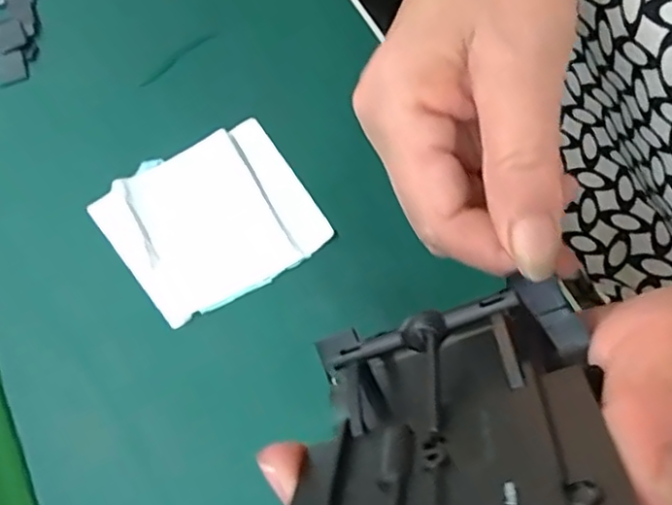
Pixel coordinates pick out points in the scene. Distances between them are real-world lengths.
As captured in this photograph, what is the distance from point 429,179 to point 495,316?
44mm

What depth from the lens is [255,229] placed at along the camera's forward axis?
0.276 m

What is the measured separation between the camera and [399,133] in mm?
179

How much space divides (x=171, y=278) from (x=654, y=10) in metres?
0.203

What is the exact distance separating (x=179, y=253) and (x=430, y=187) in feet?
0.441

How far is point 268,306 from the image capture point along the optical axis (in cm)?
26.9

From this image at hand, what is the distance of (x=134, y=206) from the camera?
10.88 inches

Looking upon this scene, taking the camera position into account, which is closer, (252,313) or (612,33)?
(612,33)

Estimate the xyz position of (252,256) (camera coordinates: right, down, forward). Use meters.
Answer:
(-0.036, 0.002, 0.273)

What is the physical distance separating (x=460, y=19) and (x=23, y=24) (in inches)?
9.22

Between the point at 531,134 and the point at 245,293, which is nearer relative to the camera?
the point at 531,134

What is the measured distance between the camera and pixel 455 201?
0.183 m

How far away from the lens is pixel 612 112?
0.243m

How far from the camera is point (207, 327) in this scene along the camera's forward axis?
268 millimetres

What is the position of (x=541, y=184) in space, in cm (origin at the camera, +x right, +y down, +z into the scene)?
(5.4, -1.8, 16.7)

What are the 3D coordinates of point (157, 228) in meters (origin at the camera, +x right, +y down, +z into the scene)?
(-0.078, -0.010, 0.277)

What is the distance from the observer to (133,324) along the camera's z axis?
0.887ft

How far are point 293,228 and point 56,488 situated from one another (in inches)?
5.52

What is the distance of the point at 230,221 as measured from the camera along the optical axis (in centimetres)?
27.8

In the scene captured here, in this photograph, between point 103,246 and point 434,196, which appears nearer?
point 434,196

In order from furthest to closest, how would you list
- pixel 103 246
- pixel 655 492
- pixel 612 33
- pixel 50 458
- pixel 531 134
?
pixel 103 246
pixel 50 458
pixel 612 33
pixel 531 134
pixel 655 492

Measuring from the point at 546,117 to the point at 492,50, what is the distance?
0.023 metres

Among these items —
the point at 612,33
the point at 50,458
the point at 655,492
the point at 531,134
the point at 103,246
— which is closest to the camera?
the point at 655,492
